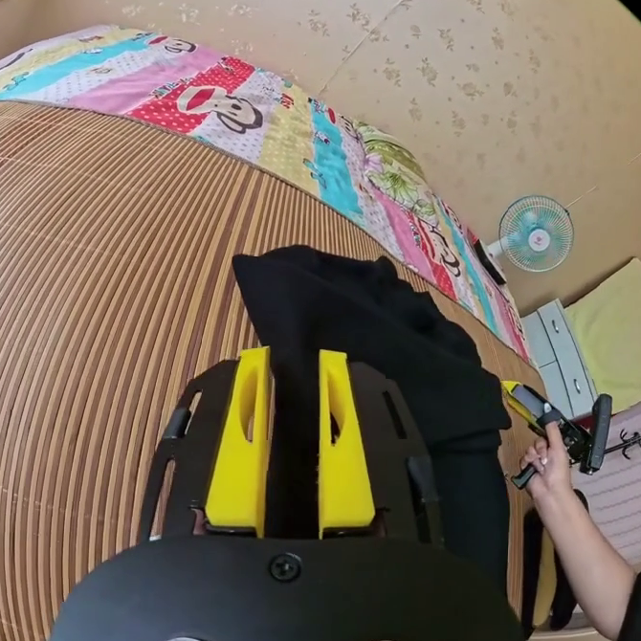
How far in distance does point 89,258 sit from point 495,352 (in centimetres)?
73.1

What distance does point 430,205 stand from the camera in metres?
0.701

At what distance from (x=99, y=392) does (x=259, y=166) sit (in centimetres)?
31.3

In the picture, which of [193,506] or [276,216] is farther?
[276,216]

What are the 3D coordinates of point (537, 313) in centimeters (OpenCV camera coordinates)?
(154.3, -10.3, 158.4)

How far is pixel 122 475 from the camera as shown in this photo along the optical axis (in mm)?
101

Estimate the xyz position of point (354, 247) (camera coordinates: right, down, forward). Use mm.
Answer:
(46, -99, 359)

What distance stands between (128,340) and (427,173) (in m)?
1.141

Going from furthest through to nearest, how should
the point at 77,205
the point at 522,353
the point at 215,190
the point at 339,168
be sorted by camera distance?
the point at 522,353 → the point at 339,168 → the point at 215,190 → the point at 77,205

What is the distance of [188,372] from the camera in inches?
6.00

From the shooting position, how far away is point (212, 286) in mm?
194

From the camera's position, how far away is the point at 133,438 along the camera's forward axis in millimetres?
114

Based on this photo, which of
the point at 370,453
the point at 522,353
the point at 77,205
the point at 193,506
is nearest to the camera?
the point at 193,506

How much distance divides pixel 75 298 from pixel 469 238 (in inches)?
49.04

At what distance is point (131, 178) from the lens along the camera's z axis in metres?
0.192

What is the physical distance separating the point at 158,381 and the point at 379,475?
0.133m

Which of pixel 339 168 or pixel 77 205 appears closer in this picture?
pixel 77 205

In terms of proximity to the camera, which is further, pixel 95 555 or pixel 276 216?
pixel 276 216

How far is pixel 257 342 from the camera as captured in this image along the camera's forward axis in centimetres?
20.7

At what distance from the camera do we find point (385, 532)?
0.052 metres

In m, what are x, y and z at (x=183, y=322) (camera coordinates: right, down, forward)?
(-0.091, 0.000, 0.165)

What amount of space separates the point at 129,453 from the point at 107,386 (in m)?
0.039

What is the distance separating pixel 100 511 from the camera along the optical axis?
8.4 cm
